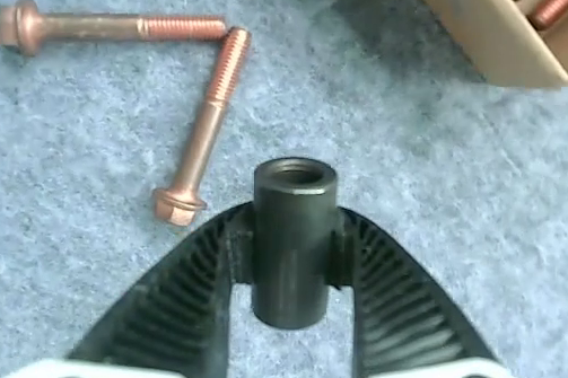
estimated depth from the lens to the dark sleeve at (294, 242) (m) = 0.10
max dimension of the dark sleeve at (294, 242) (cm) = 4
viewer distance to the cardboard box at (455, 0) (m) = 0.17
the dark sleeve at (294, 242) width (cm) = 2
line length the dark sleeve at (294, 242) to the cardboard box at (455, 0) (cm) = 11
